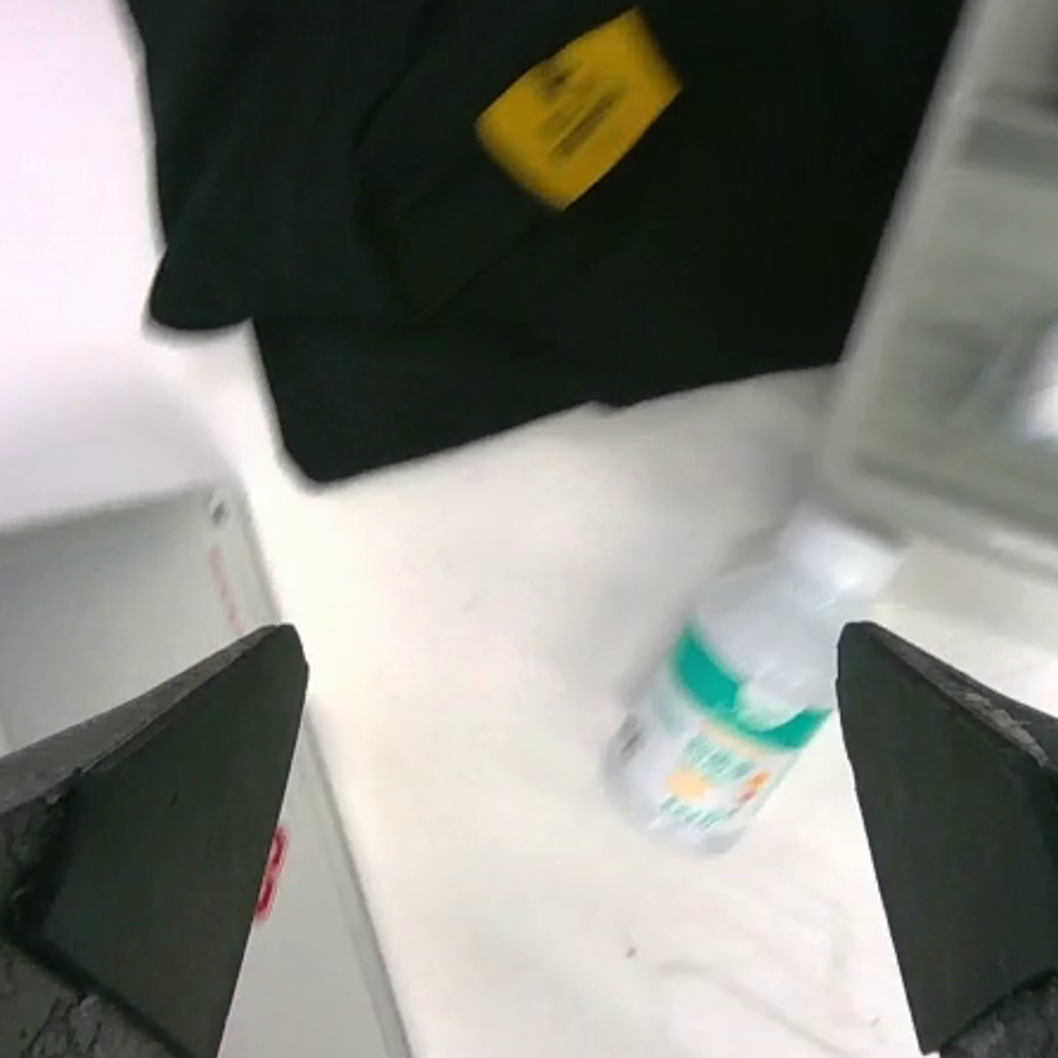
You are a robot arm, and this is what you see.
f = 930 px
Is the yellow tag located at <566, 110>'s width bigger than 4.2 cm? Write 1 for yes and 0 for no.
0
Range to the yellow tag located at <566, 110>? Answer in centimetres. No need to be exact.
around 22 cm
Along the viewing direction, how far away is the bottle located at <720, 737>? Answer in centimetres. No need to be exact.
around 24 cm
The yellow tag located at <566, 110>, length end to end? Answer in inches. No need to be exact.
around 2 in
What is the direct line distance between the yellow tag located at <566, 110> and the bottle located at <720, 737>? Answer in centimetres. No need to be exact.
around 16 cm
